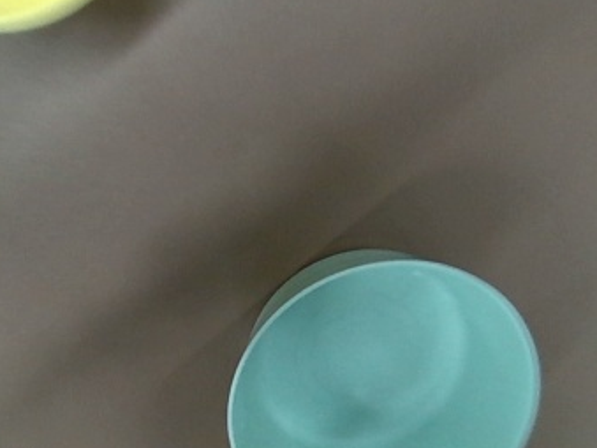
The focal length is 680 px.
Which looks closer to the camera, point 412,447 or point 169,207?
point 169,207

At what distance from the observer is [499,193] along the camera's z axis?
0.28 metres

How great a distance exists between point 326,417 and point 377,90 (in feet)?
0.46

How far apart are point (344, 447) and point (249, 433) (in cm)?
5.2

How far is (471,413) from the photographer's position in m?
0.29

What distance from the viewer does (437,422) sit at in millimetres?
301

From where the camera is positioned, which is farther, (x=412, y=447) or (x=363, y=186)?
(x=412, y=447)

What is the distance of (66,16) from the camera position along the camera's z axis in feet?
0.76

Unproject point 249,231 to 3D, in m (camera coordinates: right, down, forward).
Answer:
(-0.019, 0.003, 0.268)

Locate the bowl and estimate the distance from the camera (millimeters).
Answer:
(383, 390), 298 millimeters

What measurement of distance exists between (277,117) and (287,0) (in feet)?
0.14

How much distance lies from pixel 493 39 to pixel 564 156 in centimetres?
5.8

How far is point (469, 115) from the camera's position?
266 mm

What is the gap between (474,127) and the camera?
0.880ft

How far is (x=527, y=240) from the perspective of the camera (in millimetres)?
288

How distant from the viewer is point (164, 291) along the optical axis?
0.889ft

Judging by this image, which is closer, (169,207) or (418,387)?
(169,207)

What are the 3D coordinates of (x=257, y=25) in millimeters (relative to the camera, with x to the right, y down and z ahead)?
(-15, -71, 243)
